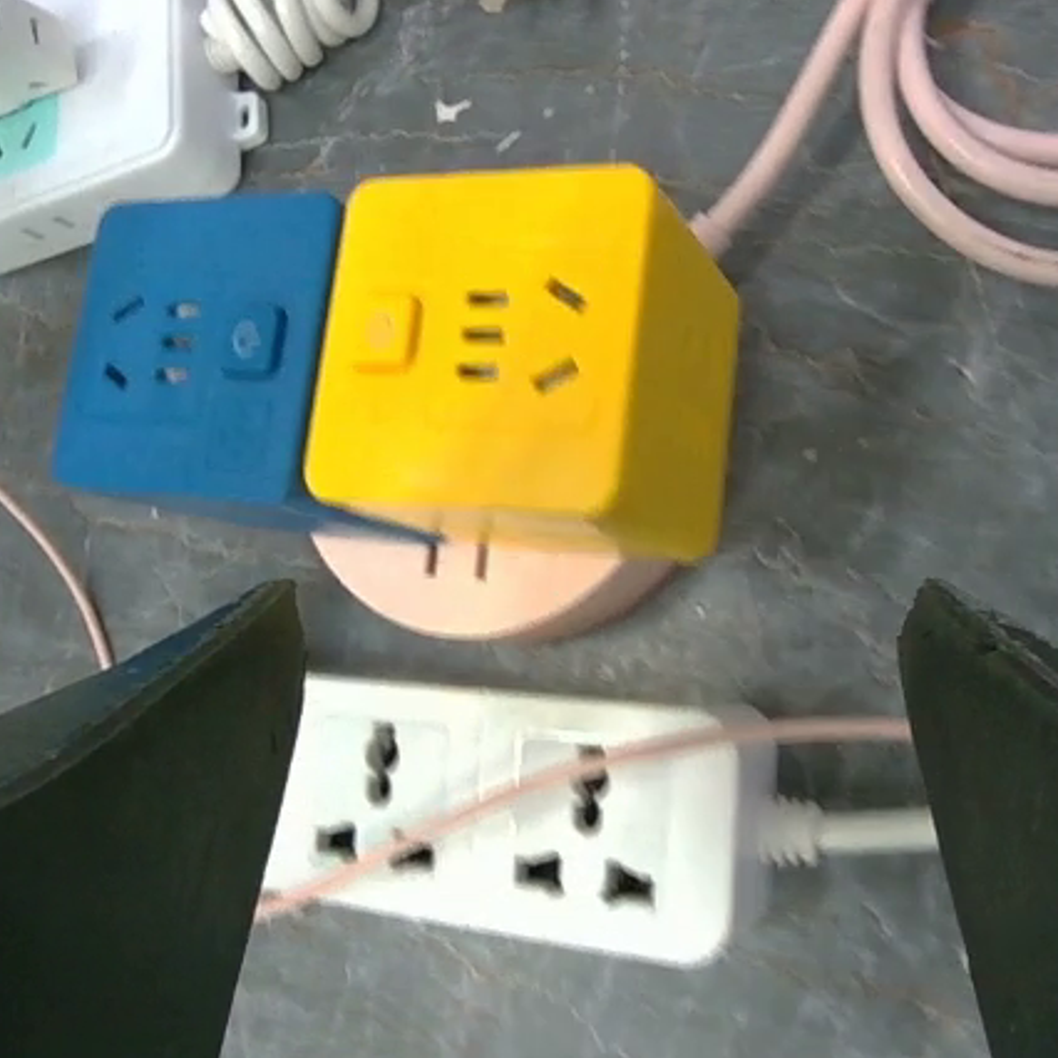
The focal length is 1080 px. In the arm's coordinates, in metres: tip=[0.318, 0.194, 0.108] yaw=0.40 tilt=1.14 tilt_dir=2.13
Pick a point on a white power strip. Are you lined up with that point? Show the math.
White power strip: at (522, 813)
Going straight down, the gripper lands at: (758, 647)
Error right in the picture ≈ -0.044 m
Error up in the picture ≈ -0.035 m
Picture right, in the arm's axes = (cos(yaw), sin(yaw)) = (cos(0.40), sin(0.40)) = (0.921, 0.389)
Picture up, in the arm's axes = (-sin(yaw), cos(yaw)) = (-0.389, 0.921)
Move = error right × picture right + error up × picture up = -0.044 × (0.921, 0.389) + (-0.035) × (-0.389, 0.921) = (-0.027, -0.049) m
Goal = tip + move = (0.318, 0.194) + (-0.027, -0.049) = (0.291, 0.145) m
Length of the move = √((-0.027)² + (-0.049)²) = 0.056 m
Lined up (within 0.02 m)? 0.056 ≥ 0.02, so no
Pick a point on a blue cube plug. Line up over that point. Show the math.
Blue cube plug: at (187, 353)
Going straight down, the gripper lands at: (758, 647)
Error right in the picture ≈ -0.087 m
Error up in the picture ≈ 0.051 m
Picture right, in the arm's axes = (cos(yaw), sin(yaw)) = (cos(0.40), sin(0.40)) = (0.921, 0.389)
Picture up, in the arm's axes = (-sin(yaw), cos(yaw)) = (-0.389, 0.921)
Move = error right × picture right + error up × picture up = -0.087 × (0.921, 0.389) + 0.051 × (-0.389, 0.921) = (-0.100, 0.013) m
Goal = tip + move = (0.318, 0.194) + (-0.100, 0.013) = (0.218, 0.207) m
Length of the move = √((-0.100)² + 0.013²) = 0.101 m
Already lined up (within 0.02 m)? 0.101 ≥ 0.02, so no
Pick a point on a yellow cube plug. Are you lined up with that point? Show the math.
Yellow cube plug: at (522, 353)
Going straight down, the gripper lands at: (758, 647)
Error right in the picture ≈ -0.017 m
Error up in the picture ≈ 0.041 m
Picture right, in the arm's axes = (cos(yaw), sin(yaw)) = (cos(0.40), sin(0.40)) = (0.921, 0.389)
Picture up, in the arm's axes = (-sin(yaw), cos(yaw)) = (-0.389, 0.921)
Move = error right × picture right + error up × picture up = -0.017 × (0.921, 0.389) + 0.041 × (-0.389, 0.921) = (-0.032, 0.031) m
Goal = tip + move = (0.318, 0.194) + (-0.032, 0.031) = (0.286, 0.225) m
Length of the move = √((-0.032)² + 0.031²) = 0.045 m
Lined up (within 0.02 m)? 0.045 ≥ 0.02, so no
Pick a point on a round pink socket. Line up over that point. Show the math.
Round pink socket: at (497, 594)
Going straight down, the gripper lands at: (758, 647)
Error right in the picture ≈ -0.051 m
Error up in the picture ≈ 0.011 m
Picture right, in the arm's axes = (cos(yaw), sin(yaw)) = (cos(0.40), sin(0.40)) = (0.921, 0.389)
Picture up, in the arm's axes = (-sin(yaw), cos(yaw)) = (-0.389, 0.921)
Move = error right × picture right + error up × picture up = -0.051 × (0.921, 0.389) + 0.011 × (-0.389, 0.921) = (-0.051, -0.010) m
Goal = tip + move = (0.318, 0.194) + (-0.051, -0.010) = (0.267, 0.184) m
Length of the move = √((-0.051)² + (-0.010)²) = 0.052 m
Already lined up (within 0.02 m)? 0.052 ≥ 0.02, so no
